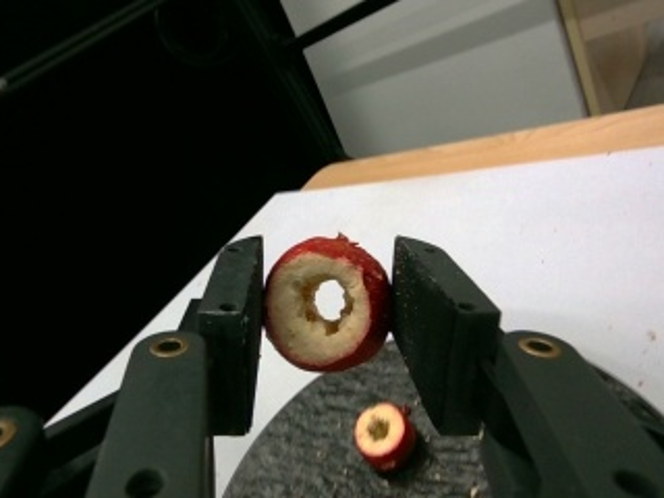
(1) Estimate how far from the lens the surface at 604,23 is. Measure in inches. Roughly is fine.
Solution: 52 inches.
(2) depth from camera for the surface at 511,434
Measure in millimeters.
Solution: 67 millimeters.
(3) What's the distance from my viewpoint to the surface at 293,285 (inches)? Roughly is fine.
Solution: 4 inches.
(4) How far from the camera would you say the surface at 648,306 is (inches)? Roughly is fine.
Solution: 9 inches.
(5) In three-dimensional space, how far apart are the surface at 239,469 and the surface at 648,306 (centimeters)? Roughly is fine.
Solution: 23 centimeters.
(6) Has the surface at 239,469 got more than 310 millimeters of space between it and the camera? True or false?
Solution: False.
